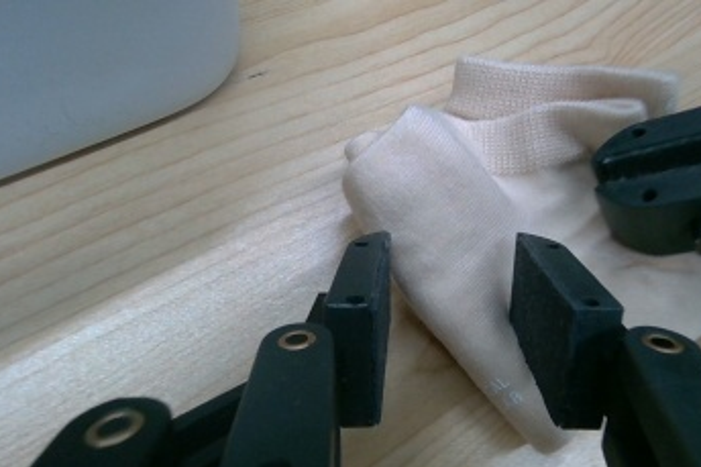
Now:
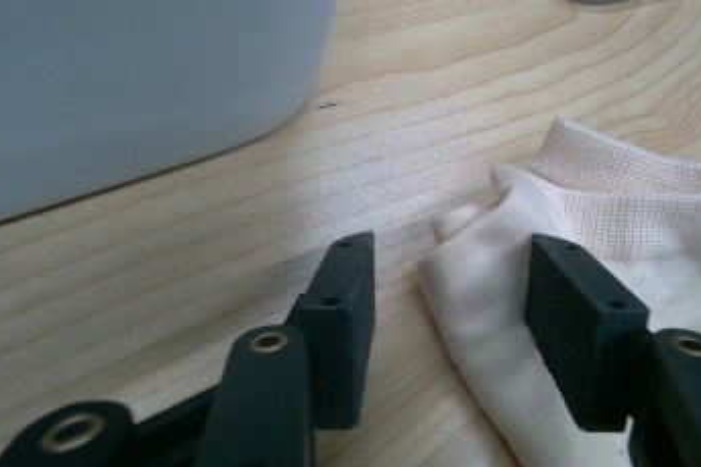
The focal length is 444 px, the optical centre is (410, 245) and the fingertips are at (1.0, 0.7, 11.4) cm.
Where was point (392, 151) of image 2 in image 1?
[319, 107]
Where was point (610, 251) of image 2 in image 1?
[518, 168]
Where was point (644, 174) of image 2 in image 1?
[544, 89]
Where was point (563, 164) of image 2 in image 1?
[470, 97]
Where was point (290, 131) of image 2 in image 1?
[222, 99]
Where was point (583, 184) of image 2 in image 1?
[492, 112]
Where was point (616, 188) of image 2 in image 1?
[520, 109]
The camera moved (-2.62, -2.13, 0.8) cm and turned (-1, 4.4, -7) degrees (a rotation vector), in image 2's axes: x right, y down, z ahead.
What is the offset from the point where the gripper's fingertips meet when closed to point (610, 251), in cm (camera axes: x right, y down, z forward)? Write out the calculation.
In image 1: (518, 168)
Lens distortion: small
Corrected for the turn = (518, 168) rotated by (1, -4.4, 7) degrees = (492, 173)
Parallax in x = 492 - 610 = -118 px
Pixels from centre = 492 - 410 = 82 px
Depth = (focal length * move right - pixels from centre * move ahead) / parallax = (444 * (-2.62) - 82 * 0.8) / (-118) = (-1163.28 - 65.6) / (-118) = -1228.88 / (-118) = 10.4 cm
Right of the camera = (x - centre x) * depth / focal length = (610 - 410) * 10.4 / 444 = 4.7 cm
Down from the camera = (y - centre y) * depth / focal length = (251 - 245) * 10.4 / 444 = 0.1 cm
From the fingertips = (right, down, depth) - fingertips = (4.7, 0.1, 10.4) - (1.0, 0.7, 11.4) = (3.7, -0.6, -1.0) cm
Between the fingers? maybe
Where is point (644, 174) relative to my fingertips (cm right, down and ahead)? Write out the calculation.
In image 1: (544, 89)
Lens distortion: small
Corrected for the turn = (544, 89) rotated by (1, -4.4, 7) degrees = (526, 99)
Parallax in x = 526 - 644 = -118 px
Pixels from centre = 526 - 410 = 116 px
Depth = (focal length * move right - pixels from centre * move ahead) / parallax = (444 * (-2.62) - 116 * 0.8) / (-118) = (-1163.28 - 92.8) / (-118) = -1256.08 / (-118) = 10.6 cm
Right of the camera = (x - centre x) * depth / focal length = (644 - 410) * 10.6 / 444 = 5.6 cm
Down from the camera = (y - centre y) * depth / focal length = (174 - 245) * 10.6 / 444 = -1.7 cm
From the fingertips = (right, down, depth) - fingertips = (5.6, -1.7, 10.6) - (1.0, 0.7, 11.4) = (4.6, -2.4, -0.8) cm
Between the fingers? no
